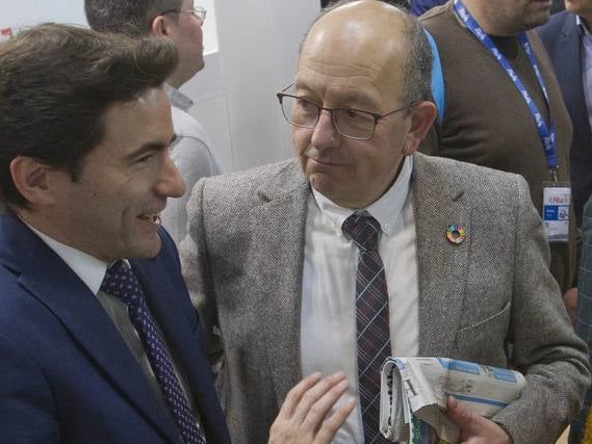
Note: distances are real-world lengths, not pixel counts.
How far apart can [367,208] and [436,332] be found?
0.24m

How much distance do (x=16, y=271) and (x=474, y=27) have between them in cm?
194

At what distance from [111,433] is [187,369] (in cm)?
28

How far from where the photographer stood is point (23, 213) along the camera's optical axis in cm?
144

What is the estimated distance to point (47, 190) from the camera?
1405mm

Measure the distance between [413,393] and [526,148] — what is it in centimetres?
158

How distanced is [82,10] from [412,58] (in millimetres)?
3399

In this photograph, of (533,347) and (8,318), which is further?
(533,347)

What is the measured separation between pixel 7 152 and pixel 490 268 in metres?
0.79

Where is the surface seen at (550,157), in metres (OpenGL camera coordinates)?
(0.77, 0.20, -2.93)

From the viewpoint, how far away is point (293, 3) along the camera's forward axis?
512cm

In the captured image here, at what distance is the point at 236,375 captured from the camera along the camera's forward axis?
1.73 meters

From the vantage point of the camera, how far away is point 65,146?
4.53 feet

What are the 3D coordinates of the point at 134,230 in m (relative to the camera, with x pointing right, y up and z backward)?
(-0.23, -0.01, -1.46)

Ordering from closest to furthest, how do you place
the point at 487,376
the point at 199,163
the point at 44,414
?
1. the point at 44,414
2. the point at 487,376
3. the point at 199,163

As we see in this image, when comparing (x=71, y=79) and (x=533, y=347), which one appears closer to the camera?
(x=71, y=79)

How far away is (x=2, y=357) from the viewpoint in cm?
129

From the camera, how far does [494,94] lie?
9.28 ft

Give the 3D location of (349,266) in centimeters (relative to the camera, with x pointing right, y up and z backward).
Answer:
(9, -8, -170)

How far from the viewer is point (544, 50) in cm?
335

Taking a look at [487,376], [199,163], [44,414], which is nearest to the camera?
[44,414]

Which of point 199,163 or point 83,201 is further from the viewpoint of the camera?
point 199,163

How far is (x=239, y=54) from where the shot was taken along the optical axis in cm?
481
